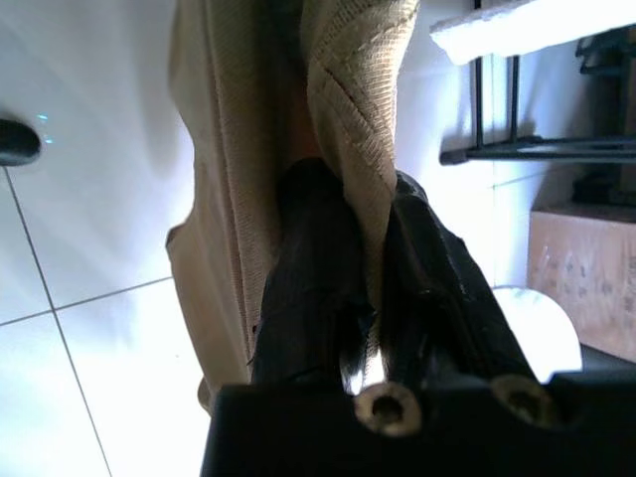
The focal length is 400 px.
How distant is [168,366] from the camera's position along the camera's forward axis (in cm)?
72.9

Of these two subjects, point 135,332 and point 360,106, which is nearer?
point 360,106

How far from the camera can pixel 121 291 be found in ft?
2.218

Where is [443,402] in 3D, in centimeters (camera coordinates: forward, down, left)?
(6.1, 2.6, -2.0)

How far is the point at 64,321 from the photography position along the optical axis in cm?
64.9

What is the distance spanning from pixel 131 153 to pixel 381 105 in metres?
0.668

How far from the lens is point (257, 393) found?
0.065 metres

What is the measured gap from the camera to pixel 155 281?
0.697 metres

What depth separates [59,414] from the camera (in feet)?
2.217

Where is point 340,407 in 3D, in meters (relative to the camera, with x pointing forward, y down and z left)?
(0.062, 0.027, -0.004)

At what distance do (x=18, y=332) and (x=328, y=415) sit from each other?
0.750 metres

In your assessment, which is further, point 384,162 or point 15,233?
point 15,233

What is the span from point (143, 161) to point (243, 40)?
2.131 ft

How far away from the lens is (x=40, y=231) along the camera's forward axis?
0.611 meters

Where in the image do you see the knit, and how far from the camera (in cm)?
[347,99], 6.3 cm

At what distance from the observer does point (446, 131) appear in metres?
0.957

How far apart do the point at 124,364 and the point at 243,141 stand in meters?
0.757
